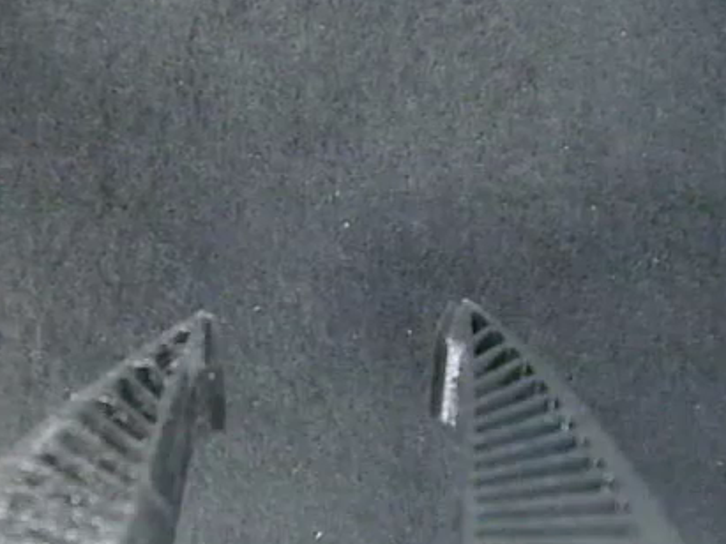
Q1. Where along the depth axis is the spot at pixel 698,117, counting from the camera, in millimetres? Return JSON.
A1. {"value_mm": 185}

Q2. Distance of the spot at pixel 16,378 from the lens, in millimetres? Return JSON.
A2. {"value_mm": 169}

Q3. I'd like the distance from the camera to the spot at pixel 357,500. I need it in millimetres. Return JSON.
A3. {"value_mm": 173}

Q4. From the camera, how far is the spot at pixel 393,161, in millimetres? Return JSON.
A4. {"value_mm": 179}

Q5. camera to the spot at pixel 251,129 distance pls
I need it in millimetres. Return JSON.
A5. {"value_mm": 177}

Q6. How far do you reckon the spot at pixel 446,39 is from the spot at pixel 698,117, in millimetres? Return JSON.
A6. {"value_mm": 58}

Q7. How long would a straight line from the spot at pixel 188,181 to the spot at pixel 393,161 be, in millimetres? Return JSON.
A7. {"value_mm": 46}

